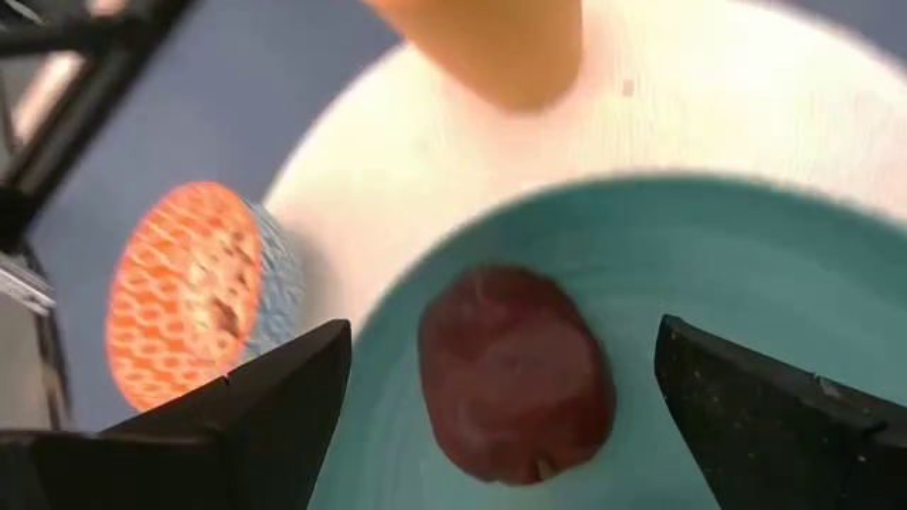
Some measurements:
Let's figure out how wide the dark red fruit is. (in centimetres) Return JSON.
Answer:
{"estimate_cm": 6}
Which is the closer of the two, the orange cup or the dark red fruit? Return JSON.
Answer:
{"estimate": "dark red fruit"}
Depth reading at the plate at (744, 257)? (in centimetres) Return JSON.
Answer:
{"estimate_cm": 16}
